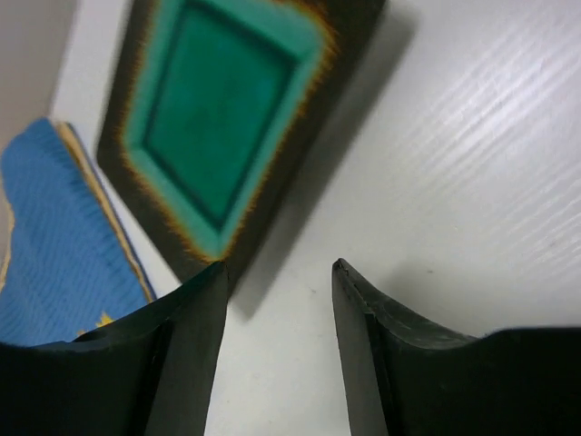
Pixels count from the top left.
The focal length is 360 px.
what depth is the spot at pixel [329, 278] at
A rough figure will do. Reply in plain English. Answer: It's 8 inches away.
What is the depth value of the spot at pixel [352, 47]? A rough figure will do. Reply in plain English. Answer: Maybe 7 inches.
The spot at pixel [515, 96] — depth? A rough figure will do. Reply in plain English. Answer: The depth is 6 inches.
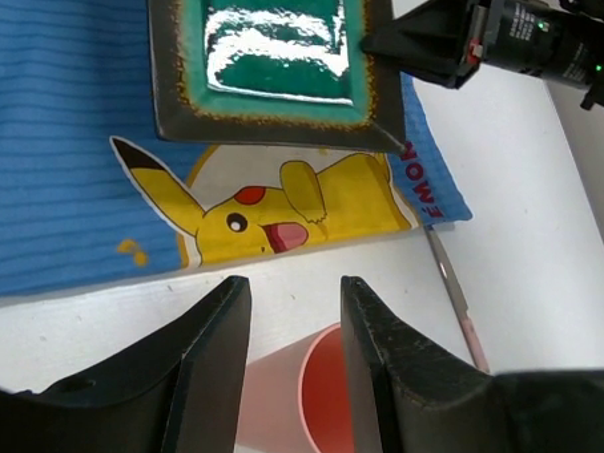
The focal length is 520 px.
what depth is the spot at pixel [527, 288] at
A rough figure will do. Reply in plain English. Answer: It's 25 inches away.
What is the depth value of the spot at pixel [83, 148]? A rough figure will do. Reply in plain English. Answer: Maybe 15 inches.
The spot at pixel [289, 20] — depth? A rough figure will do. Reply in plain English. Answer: The depth is 16 inches.
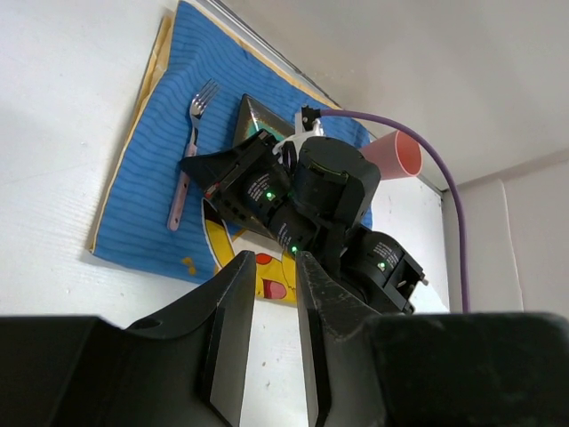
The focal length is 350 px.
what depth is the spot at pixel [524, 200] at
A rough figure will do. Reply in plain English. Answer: It's 34 inches away.
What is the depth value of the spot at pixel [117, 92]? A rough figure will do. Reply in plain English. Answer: Maybe 16 inches.
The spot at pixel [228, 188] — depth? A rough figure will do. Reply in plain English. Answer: The depth is 14 inches.
